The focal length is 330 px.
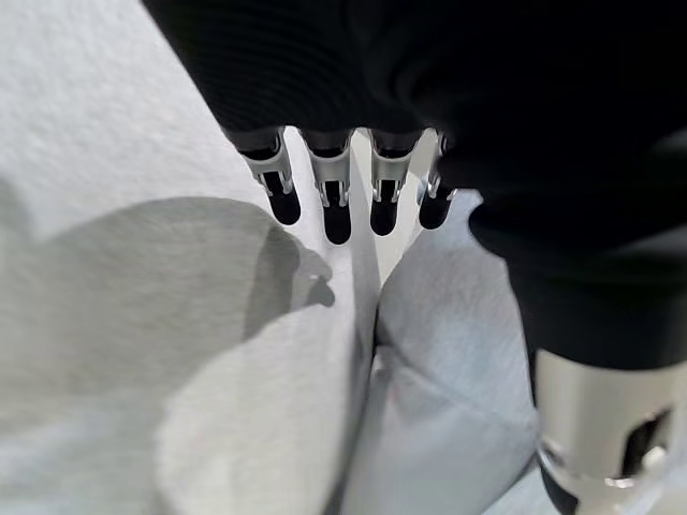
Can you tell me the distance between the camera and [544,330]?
0.066 m

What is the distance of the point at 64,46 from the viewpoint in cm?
12.2

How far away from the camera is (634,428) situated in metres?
0.064

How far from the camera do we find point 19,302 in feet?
0.363

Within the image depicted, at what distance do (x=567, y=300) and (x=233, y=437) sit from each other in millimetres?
152

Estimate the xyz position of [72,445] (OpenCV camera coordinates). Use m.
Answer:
(-0.098, 0.060, 0.118)

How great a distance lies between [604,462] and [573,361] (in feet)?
0.084

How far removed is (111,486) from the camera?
12.5 centimetres

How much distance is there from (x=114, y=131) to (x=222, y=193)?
45mm

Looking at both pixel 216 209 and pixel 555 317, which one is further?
pixel 216 209

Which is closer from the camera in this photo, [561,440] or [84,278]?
[561,440]

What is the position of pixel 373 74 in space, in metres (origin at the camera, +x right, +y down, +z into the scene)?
(0.004, -0.036, 0.060)

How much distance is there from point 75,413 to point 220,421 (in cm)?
5.4

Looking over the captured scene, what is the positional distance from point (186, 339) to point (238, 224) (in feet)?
0.190

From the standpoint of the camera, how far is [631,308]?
55mm

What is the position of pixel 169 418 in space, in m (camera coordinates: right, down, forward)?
(-0.075, 0.059, 0.139)

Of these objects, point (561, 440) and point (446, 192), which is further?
point (446, 192)

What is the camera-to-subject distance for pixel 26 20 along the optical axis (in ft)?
0.375

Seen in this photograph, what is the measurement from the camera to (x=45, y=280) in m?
0.115

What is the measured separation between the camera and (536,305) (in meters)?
0.065

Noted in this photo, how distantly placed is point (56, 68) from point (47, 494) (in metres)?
0.150
